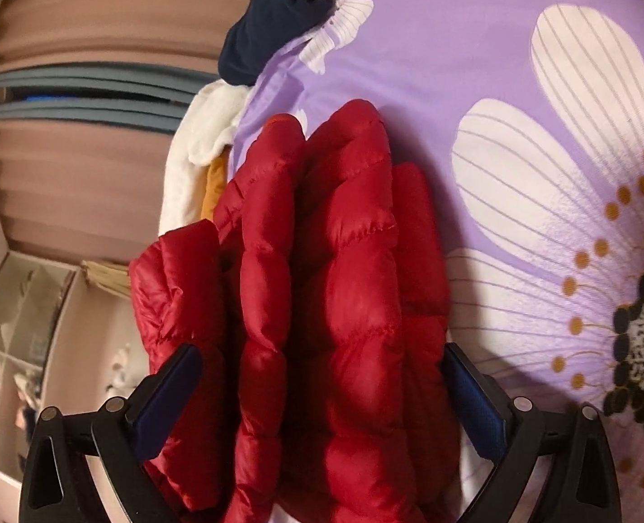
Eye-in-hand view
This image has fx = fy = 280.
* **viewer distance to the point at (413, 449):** 2.9 inches.
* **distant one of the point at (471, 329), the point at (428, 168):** The point at (428, 168).
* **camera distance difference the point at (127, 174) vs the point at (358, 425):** 37.2 inches.
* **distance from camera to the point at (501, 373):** 3.0 inches.
